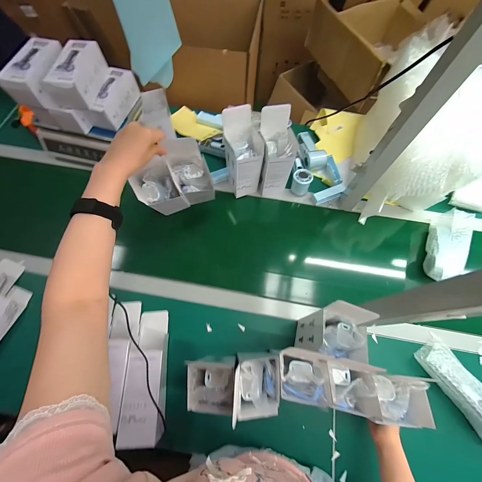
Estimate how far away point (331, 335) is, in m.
0.416
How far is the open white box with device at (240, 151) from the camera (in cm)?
62.5
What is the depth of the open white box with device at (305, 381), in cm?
39.8
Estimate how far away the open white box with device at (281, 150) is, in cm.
63.2
